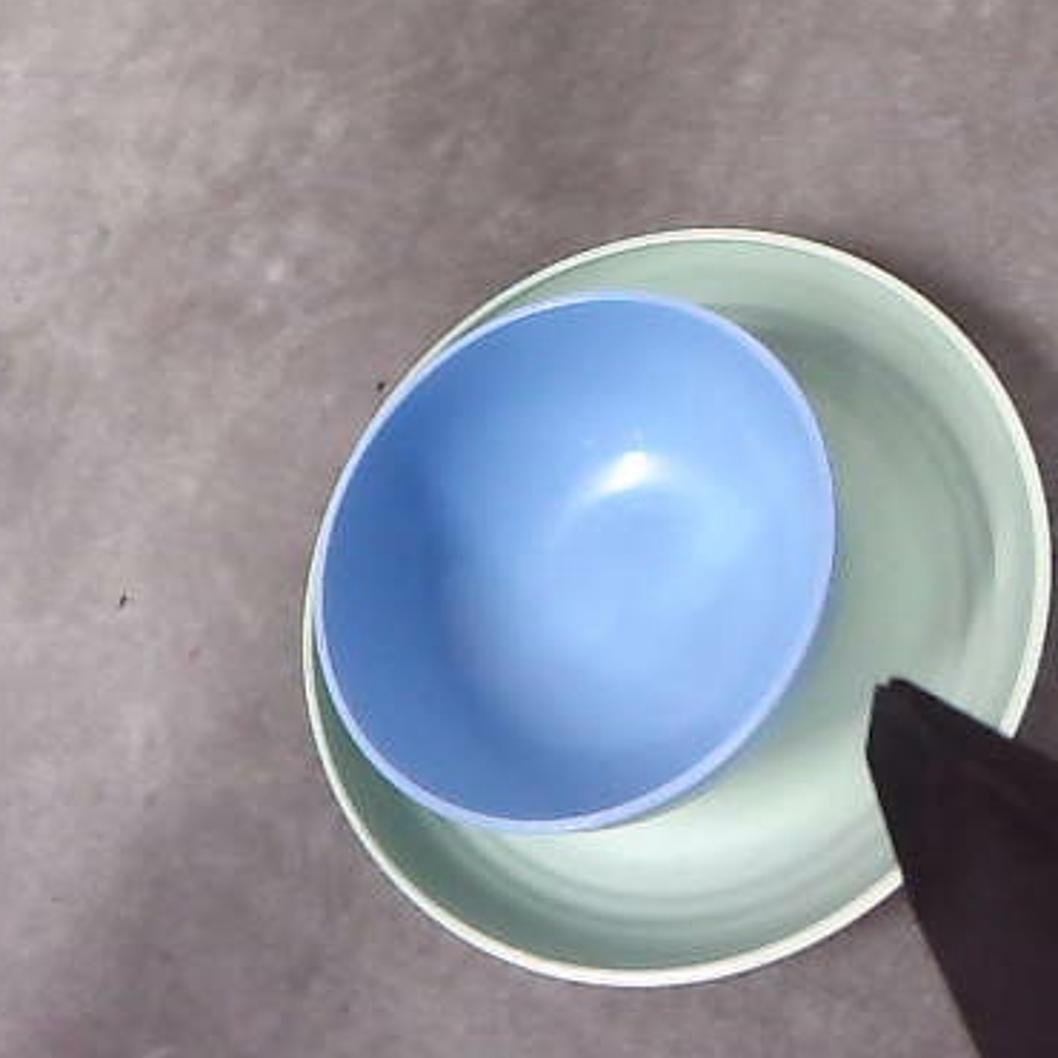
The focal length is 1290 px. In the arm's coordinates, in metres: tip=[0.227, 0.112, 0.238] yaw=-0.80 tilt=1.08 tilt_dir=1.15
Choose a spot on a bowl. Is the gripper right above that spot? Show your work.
Bowl: pixel (579, 539)
Going straight down, the gripper lands at: (959, 1036)
Offset right in the picture ~ -0.071 m
Offset up in the picture ~ 0.130 m
Picture right, in the arm's axes = (cos(yaw), sin(yaw)) = (cos(-0.80), sin(-0.80)) = (0.697, -0.717)
Picture up, in the arm's axes = (-sin(yaw), cos(yaw)) = (0.717, 0.697)
Move = offset right * picture right + offset up * picture up = -0.071 * (0.697, -0.717) + 0.130 * (0.717, 0.697) = (0.044, 0.142) m
Goal = tip + move = (0.227, 0.112) + (0.044, 0.142) = (0.271, 0.254) m
Length of the move = sqrt(0.044**2 + 0.142**2) = 0.149 m
Lined up (within 0.02 m)? 0.149 >= 0.02, so no
